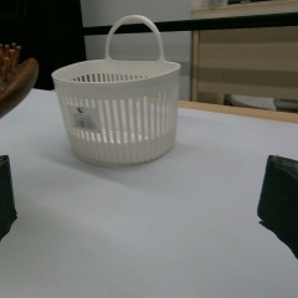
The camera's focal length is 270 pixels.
I'd like the distance from the camera to the basket at (x=118, y=112).
~28.2 centimetres.
Is the basket at (x=118, y=112) more than 9 centimetres in width? (yes/no)
Yes.
